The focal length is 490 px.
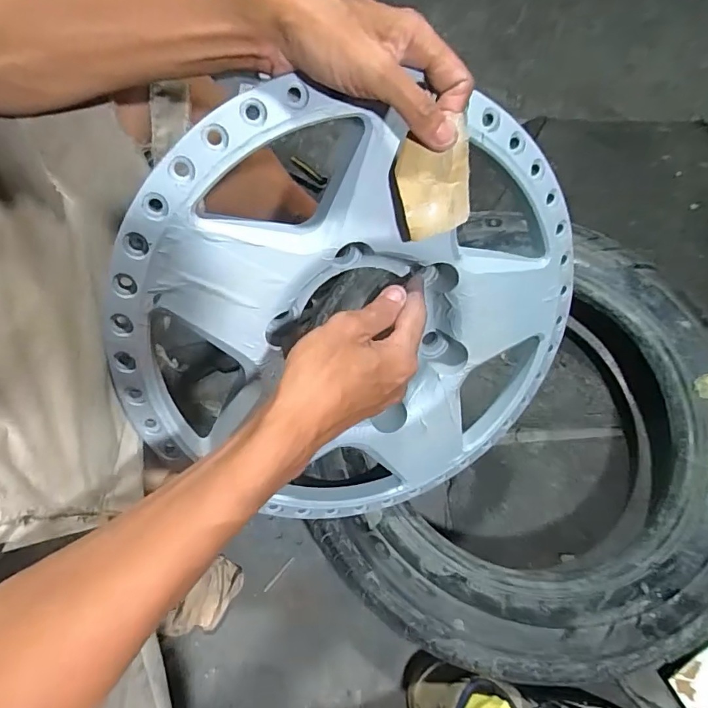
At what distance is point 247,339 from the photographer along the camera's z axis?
0.353 m

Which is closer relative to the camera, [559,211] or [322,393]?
[322,393]

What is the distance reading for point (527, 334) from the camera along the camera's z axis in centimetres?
42.6

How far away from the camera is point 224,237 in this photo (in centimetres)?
32.1

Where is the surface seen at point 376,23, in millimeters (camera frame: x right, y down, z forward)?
(13, -192, 286)

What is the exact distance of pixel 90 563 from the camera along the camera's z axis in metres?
0.244

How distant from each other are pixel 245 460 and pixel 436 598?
29.7 centimetres

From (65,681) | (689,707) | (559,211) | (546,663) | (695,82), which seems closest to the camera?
(65,681)

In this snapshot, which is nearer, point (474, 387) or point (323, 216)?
point (323, 216)

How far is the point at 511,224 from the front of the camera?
2.054ft

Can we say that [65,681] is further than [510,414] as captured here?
No

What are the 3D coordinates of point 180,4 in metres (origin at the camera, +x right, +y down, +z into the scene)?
(-0.095, -0.192, 0.270)

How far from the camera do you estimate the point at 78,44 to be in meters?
0.268

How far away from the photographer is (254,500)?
262 mm

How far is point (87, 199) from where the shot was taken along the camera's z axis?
33.1 centimetres

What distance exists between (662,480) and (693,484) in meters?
0.031

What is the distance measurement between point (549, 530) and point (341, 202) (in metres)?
0.518

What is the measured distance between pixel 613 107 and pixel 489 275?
80.0 centimetres

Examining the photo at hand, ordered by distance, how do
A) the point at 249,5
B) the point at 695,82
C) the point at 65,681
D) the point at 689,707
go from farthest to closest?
1. the point at 695,82
2. the point at 689,707
3. the point at 249,5
4. the point at 65,681

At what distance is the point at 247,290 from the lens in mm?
337

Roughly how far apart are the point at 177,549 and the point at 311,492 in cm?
22.1

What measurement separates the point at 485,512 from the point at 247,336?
0.431 m

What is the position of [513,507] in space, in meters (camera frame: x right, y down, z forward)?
(0.206, 0.199, 0.636)
